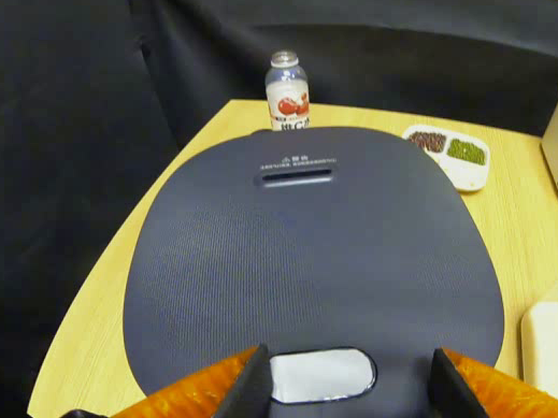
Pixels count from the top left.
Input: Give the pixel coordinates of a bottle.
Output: <286, 91>
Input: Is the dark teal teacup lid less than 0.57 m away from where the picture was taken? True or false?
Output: I don't see the dark teal teacup lid anywhere in the frame.
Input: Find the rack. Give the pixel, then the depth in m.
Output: This image doesn't seem to have a rack in it.
